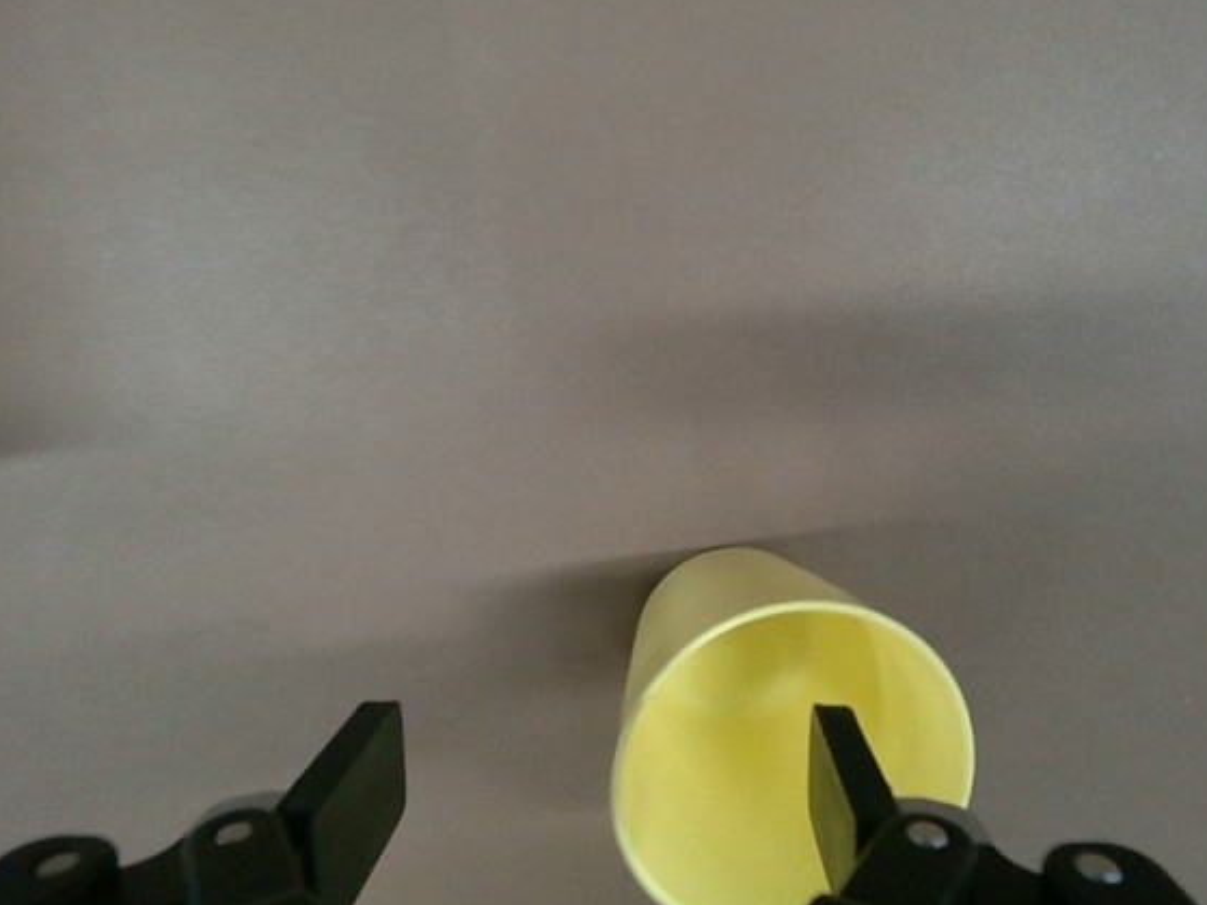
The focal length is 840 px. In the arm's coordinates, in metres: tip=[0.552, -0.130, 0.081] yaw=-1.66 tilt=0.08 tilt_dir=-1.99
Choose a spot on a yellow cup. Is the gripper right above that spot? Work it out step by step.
Yellow cup: at (733, 860)
Going straight down, the gripper lands at: (601, 627)
Error right in the picture: about 0.030 m
Error up in the picture: about -0.039 m
Picture right, in the arm's axes = (cos(yaw), sin(yaw)) = (cos(-1.66), sin(-1.66)) = (-0.089, -0.996)
Picture up, in the arm's axes = (-sin(yaw), cos(yaw)) = (0.996, -0.089)
Move = error right * picture right + error up * picture up = 0.030 * (-0.089, -0.996) + (-0.039) * (0.996, -0.089) = (-0.042, -0.026) m
New position = tip + move = (0.552, -0.130) + (-0.042, -0.026) = (0.510, -0.156) m
Distance to move = sqrt((-0.042)^2 + (-0.026)^2) = 0.049 m
Lined up (within 0.02 m)? 0.049 >= 0.02, so no
